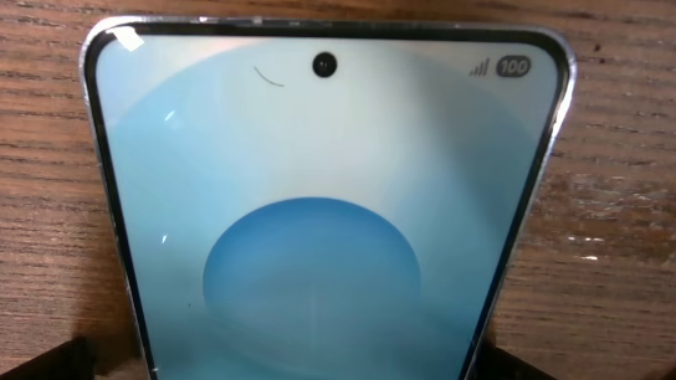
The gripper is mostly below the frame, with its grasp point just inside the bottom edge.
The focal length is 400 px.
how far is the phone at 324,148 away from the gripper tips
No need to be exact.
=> 6cm.
